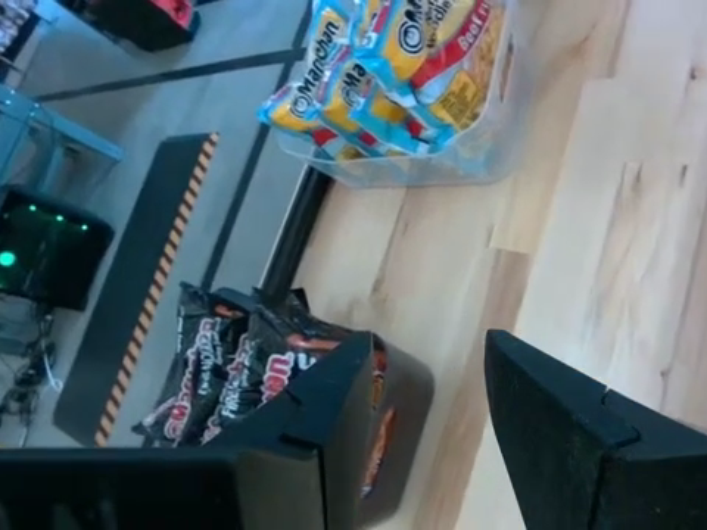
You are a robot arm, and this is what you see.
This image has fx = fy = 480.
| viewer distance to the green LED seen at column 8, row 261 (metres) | 2.15 |
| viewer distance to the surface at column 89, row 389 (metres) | 2.13 |
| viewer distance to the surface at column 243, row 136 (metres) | 2.17 |
